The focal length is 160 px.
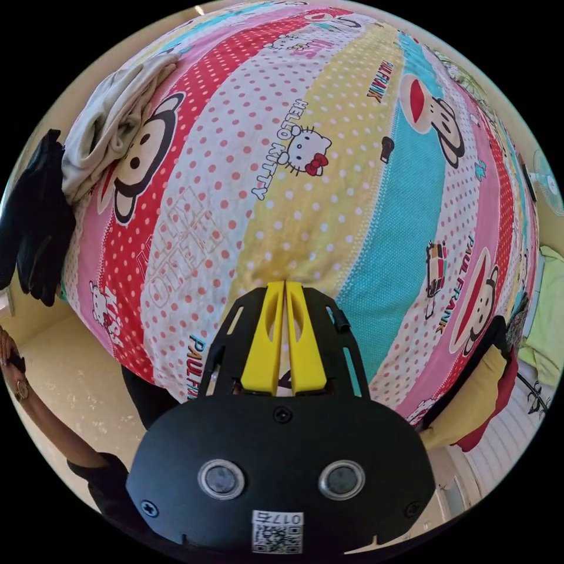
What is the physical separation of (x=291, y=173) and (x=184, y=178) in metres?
0.111

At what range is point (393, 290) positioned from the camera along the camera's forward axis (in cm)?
16.3

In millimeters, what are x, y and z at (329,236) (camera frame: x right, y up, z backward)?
(44, 49, -147)

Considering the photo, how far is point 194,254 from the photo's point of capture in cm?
14.9

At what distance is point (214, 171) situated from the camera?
12.9cm

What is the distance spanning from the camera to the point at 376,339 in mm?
175

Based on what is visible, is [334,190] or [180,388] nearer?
[334,190]

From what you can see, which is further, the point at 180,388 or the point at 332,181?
the point at 180,388

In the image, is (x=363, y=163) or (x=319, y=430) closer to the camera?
(x=319, y=430)

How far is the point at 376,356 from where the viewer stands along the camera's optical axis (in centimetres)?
18.1

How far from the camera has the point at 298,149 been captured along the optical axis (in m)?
0.125

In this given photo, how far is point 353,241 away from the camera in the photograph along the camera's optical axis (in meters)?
0.148

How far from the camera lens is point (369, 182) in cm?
13.5

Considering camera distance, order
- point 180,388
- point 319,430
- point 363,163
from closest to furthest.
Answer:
point 319,430 → point 363,163 → point 180,388

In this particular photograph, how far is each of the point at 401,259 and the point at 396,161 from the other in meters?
0.118

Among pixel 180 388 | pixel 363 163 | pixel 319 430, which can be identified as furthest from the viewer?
pixel 180 388

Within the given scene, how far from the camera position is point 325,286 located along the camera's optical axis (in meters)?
0.160

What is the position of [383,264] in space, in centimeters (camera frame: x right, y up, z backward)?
(10.8, 2.5, -15.5)

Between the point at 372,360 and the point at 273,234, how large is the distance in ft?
0.634

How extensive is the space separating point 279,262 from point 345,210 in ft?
0.268

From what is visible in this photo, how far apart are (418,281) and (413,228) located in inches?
2.59

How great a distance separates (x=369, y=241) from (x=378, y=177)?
2.87 inches

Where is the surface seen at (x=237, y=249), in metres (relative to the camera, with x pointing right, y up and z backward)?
(-0.043, 0.036, -0.149)
